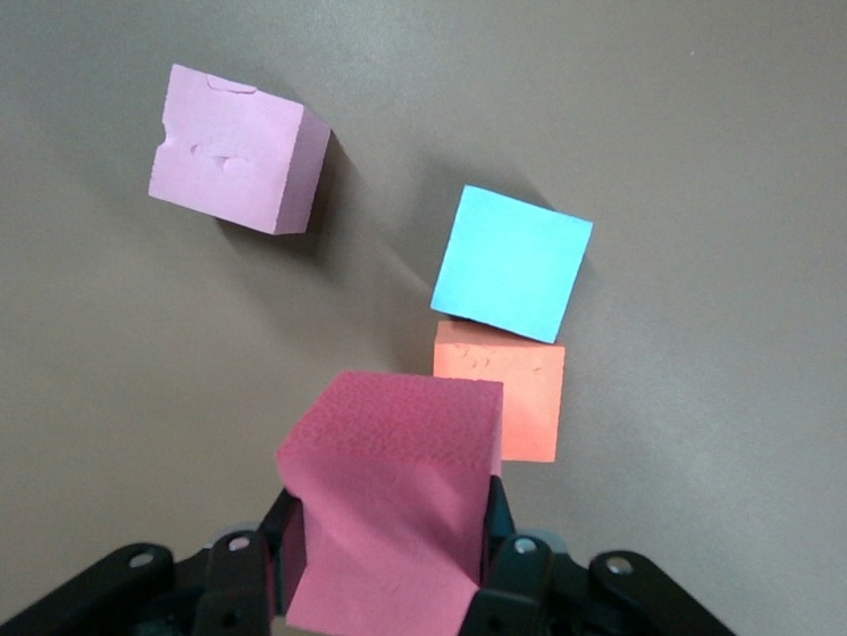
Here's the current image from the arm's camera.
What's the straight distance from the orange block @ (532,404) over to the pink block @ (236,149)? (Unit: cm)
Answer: 18.2
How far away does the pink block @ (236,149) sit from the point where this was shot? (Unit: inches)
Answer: 9.1
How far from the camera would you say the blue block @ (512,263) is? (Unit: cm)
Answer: 23.6
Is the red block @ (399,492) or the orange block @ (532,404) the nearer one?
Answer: red block
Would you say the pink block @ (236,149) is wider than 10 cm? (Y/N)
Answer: N
